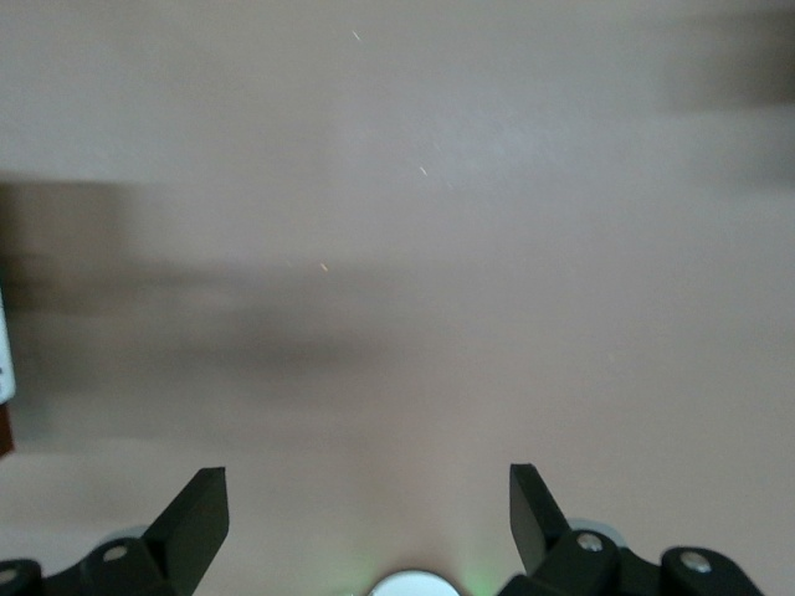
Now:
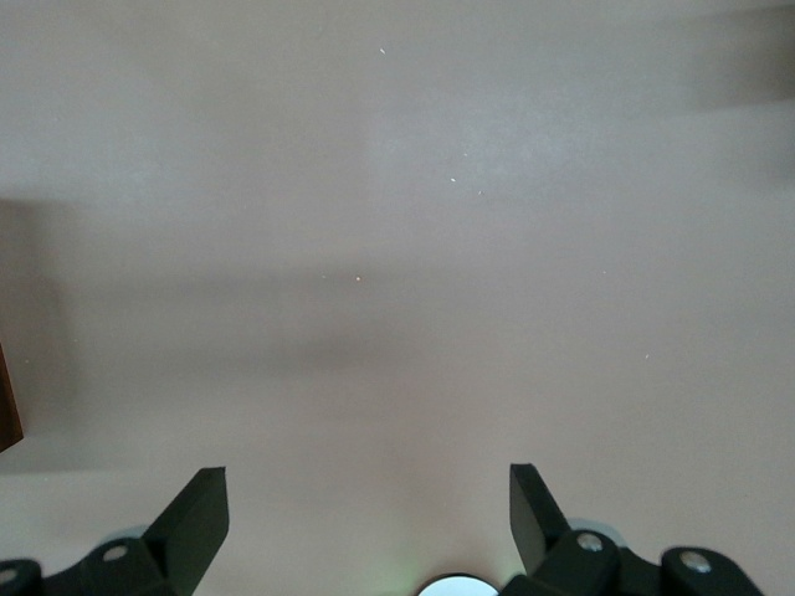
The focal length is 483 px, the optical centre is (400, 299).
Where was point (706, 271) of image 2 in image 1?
[672, 274]
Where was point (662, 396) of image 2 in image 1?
[625, 398]
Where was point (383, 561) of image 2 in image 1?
[341, 556]
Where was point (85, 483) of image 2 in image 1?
[36, 468]
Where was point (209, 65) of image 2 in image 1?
[178, 41]
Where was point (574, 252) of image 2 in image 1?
[542, 249]
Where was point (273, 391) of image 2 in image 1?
[234, 379]
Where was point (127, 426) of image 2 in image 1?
[82, 410]
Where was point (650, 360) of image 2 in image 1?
[614, 361]
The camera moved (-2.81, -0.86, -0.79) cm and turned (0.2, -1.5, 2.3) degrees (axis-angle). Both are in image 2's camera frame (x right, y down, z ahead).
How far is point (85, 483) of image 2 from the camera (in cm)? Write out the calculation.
Match in image 1: (36, 468)
Lens distortion: small
With the camera's turn undone = (36, 468) rotated by (-0.2, 1.5, -2.3) degrees = (62, 481)
Disparity in x = 62 - 85 = -23 px
Pixels from centre = 62 - 400 = -338 px
Depth = (focal length · move right - pixels from centre · move ahead) / disparity = (483 · (-2.81) - (-338) · (-0.79)) / (-23) = (-1357.23 - 267.02) / (-23) = -1624.25 / (-23) = 70.6 cm
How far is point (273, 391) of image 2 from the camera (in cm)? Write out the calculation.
Match in image 1: (234, 379)
Lens distortion: small
With the camera's turn undone = (234, 379) rotated by (-0.2, 1.5, -2.3) degrees = (251, 386)
Disparity in x = 251 - 273 = -22 px
Pixels from centre = 251 - 400 = -149 px
Depth = (focal length · move right - pixels from centre · move ahead) / disparity = (483 · (-2.81) - (-149) · (-0.79)) / (-22) = (-1357.23 - 117.71) / (-22) = -1474.94 / (-22) = 67.0 cm
